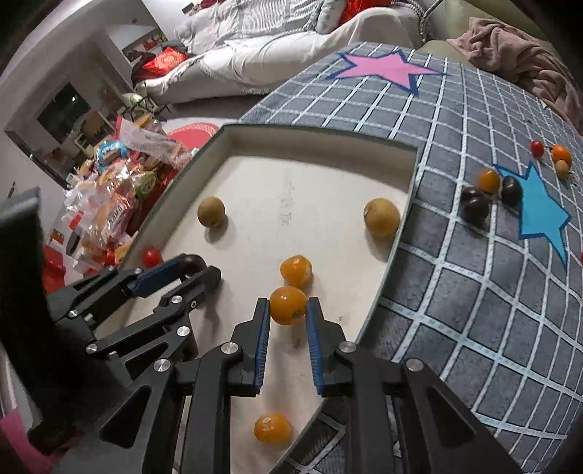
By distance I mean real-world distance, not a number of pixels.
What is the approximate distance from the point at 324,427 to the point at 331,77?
0.43 metres

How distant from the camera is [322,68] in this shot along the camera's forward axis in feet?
0.98

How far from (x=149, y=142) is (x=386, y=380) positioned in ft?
2.24

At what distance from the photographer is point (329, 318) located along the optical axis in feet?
0.45

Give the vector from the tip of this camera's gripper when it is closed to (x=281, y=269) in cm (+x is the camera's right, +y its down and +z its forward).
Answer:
(-0.4, -2.3, 1.7)

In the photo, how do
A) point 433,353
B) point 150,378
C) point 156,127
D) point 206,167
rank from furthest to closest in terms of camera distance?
point 156,127
point 206,167
point 433,353
point 150,378

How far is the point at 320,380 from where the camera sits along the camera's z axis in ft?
0.21

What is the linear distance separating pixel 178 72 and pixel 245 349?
2212 mm

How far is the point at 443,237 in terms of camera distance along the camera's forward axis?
0.451ft

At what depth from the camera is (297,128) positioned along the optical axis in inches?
7.39

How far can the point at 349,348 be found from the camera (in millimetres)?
75

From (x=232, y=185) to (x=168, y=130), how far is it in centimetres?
221.3

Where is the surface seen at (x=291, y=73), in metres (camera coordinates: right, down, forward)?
(0.025, -0.869, 0.856)

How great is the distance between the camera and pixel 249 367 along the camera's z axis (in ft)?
0.23

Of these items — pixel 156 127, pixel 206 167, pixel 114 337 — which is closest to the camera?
pixel 114 337

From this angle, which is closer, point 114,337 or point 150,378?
point 150,378

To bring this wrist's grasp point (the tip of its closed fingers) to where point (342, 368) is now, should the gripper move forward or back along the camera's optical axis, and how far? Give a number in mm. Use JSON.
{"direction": "back", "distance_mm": 60}

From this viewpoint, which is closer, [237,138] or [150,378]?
[150,378]

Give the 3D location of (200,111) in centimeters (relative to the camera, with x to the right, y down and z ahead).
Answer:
(-77.8, -125.4, 165.3)

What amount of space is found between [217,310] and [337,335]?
10.7cm

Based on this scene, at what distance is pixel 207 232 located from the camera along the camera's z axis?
0.20 meters

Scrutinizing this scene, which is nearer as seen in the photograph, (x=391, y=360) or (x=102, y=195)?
(x=391, y=360)

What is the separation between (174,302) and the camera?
0.12 m

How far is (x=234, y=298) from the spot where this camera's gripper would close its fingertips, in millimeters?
52

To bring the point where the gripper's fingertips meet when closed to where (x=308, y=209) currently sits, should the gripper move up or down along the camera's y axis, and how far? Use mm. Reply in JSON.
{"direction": "up", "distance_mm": 68}

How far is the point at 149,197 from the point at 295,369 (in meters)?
0.57

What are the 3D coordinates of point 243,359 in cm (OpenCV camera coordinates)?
(-1.5, 4.0, 7.3)
